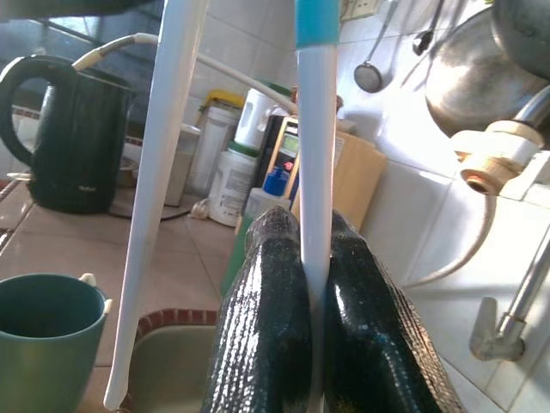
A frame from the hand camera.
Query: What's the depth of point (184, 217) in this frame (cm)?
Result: That's 81.6 cm.
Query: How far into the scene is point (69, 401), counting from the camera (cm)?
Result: Approximately 24.7 cm.
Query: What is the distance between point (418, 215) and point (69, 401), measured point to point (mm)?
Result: About 502 mm, straight-line.
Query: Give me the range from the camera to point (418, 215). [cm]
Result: 55.4 cm from the camera.
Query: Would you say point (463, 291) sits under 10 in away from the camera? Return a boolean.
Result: False
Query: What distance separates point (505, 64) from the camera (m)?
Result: Maybe 0.365 m.
